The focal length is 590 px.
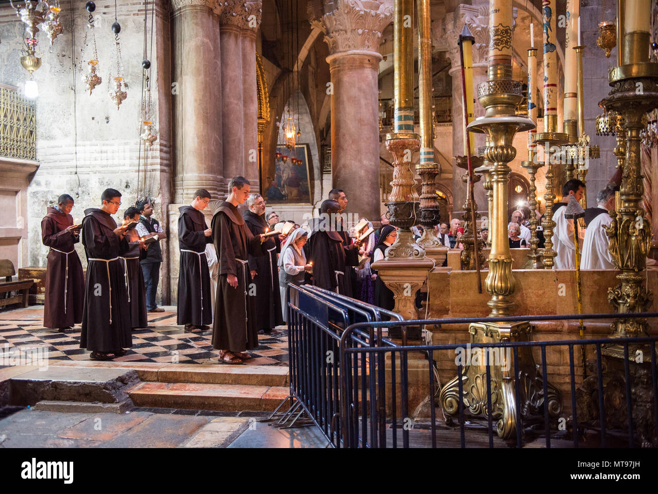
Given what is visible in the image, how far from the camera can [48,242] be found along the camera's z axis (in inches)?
343

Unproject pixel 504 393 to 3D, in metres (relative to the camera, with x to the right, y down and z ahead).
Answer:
(1.21, 1.01, 4.06)

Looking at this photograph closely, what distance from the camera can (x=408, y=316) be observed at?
17.4ft

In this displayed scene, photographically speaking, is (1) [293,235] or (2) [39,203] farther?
(2) [39,203]

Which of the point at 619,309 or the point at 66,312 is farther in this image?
the point at 66,312

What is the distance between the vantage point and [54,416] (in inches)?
212

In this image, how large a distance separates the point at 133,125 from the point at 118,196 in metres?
4.39

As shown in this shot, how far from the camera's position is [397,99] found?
18.9 feet

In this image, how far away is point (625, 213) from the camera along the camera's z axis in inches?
164

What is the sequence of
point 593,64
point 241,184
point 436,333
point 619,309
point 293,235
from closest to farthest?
point 619,309, point 436,333, point 241,184, point 293,235, point 593,64

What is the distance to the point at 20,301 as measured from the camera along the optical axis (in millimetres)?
11039

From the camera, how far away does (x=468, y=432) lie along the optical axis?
4.44 metres

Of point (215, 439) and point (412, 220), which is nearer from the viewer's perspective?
point (215, 439)

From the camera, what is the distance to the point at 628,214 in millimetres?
4143

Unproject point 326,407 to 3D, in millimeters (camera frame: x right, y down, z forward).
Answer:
(-19, 1086, 3998)

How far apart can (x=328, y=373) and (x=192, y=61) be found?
28.3 ft

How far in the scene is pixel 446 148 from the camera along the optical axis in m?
29.2

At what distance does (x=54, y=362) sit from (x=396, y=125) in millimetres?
4479

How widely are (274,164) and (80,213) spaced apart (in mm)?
12044

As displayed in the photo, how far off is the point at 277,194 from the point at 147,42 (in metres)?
12.6

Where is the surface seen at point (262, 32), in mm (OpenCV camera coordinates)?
(-2464, -7898, 21725)

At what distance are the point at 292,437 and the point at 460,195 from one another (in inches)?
549

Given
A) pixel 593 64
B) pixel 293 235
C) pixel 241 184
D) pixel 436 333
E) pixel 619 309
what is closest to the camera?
pixel 619 309
